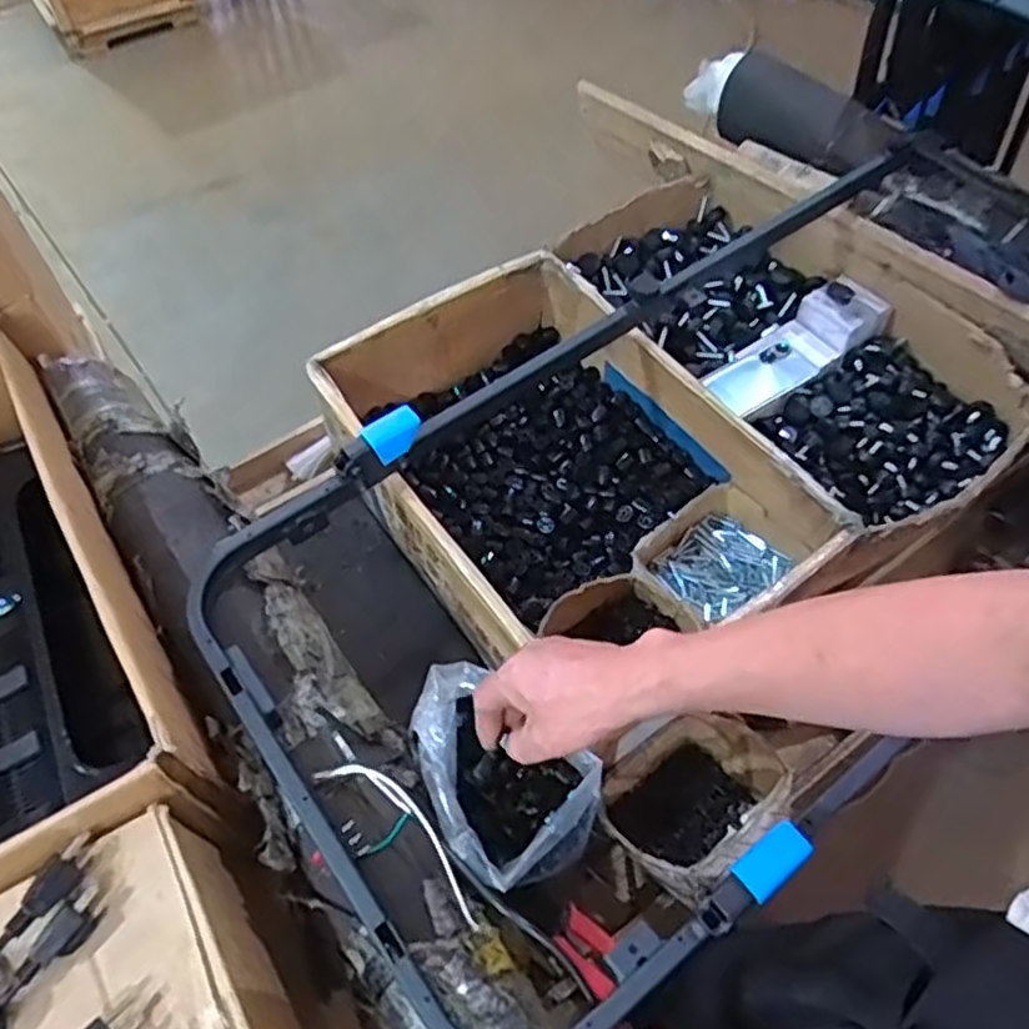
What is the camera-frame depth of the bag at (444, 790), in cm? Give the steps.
Edges: (411, 715), (584, 851)
True size parallel to the image plane ≈ 19.1 cm
Apparent size = √((584 − 411)² + (851 − 715)²) = 220 px
Focal length ≈ 810 px
Distance from the camera = focal length × true size ÷ apparent size = 810 × 19.1 ÷ 220 = 70.3 cm
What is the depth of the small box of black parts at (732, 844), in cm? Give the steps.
Edges: (762, 739), (637, 866)
True size parallel to the image plane ≈ 17.4 cm
Apparent size = √((762 − 637)² + (866 − 739)²) = 178 px
Distance from the camera = focal length × true size ÷ apparent size = 810 × 17.4 ÷ 178 = 79.2 cm
